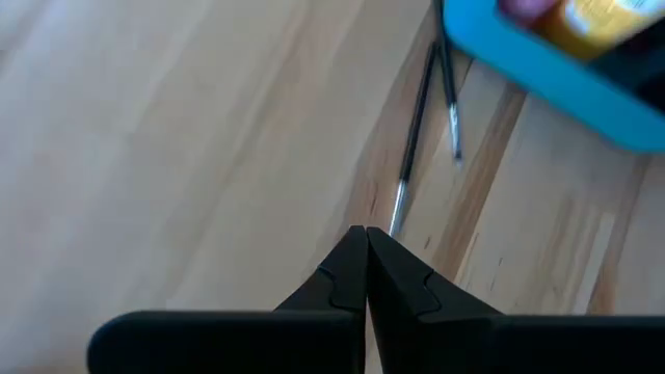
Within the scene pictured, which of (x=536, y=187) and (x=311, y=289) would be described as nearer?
(x=311, y=289)

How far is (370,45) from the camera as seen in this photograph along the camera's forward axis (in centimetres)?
22.7

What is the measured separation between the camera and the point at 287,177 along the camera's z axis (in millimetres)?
210

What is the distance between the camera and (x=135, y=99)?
20.8 centimetres

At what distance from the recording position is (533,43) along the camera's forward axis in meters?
0.181

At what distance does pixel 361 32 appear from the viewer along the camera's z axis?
22.7cm

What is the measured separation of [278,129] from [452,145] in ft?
0.374

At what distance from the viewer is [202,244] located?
200 millimetres

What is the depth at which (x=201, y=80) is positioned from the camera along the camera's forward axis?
213 mm

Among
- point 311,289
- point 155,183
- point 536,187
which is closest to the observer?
point 311,289

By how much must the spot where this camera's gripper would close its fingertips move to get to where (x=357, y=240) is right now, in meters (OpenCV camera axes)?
(-0.004, -0.005, -0.016)

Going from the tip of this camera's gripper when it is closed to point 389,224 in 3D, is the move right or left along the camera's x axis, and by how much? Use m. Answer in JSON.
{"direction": "right", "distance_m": 0.024}

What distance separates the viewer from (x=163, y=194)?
20.2 cm

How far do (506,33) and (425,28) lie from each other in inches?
2.44

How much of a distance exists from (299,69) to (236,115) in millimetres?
51

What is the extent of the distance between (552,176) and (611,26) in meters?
0.091

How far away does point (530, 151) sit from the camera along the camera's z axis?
227 mm

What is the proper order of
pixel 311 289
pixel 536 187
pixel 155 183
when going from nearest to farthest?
1. pixel 311 289
2. pixel 155 183
3. pixel 536 187

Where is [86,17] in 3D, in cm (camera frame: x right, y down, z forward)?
(-15.8, -11.0, 21.2)

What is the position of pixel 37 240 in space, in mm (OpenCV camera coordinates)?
(-171, 29, 192)

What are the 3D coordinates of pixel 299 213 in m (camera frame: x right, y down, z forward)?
(-0.021, 0.015, 0.208)

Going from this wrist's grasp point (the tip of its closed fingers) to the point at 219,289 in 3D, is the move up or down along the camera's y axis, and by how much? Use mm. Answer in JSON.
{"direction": "down", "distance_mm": 40}

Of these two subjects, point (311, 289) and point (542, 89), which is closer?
point (311, 289)

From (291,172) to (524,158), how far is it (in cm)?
15.6

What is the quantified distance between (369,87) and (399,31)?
47 mm

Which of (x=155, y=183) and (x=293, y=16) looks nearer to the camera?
(x=155, y=183)

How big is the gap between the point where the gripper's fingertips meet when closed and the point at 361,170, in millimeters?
110
